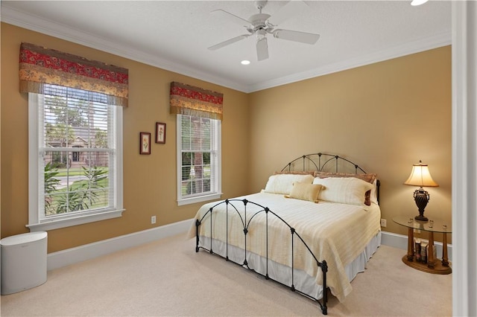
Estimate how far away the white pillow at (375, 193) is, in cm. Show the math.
Edge pixels: (375, 178), (374, 203)
Physical size ≈ 36.9 cm
Size in the image = √((375 − 374)² + (203 − 178)²) = 25 px
Focal length ≈ 240 px
Depth = focal length × physical size ÷ size in the image = 240 × 36.9 ÷ 25 = 354.2 cm
